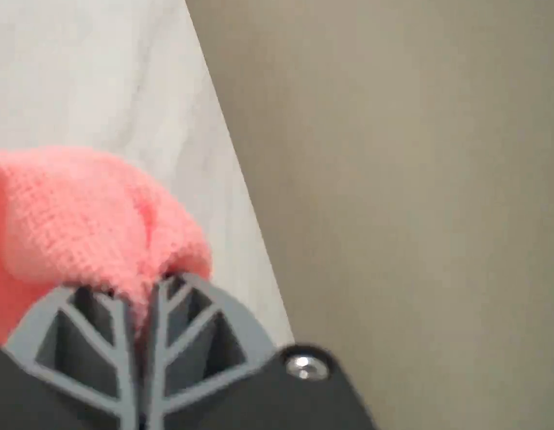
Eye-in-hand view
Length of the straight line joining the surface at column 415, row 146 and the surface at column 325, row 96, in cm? 17.4 centimetres
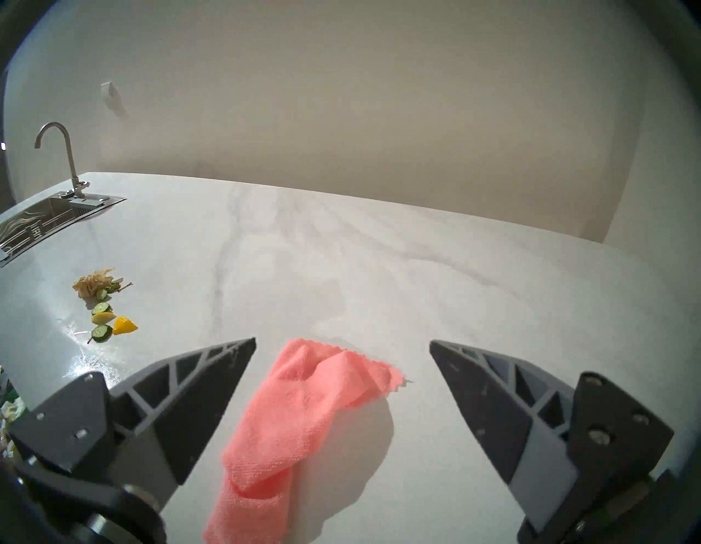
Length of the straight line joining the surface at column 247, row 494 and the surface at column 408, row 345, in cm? 24.2 centimetres
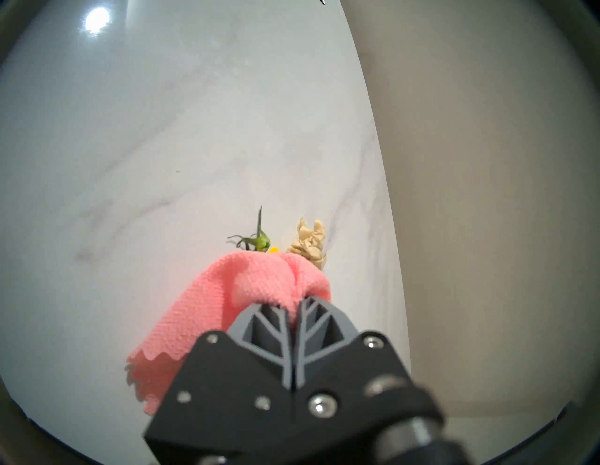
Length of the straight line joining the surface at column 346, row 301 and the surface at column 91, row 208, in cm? 31.6 centimetres
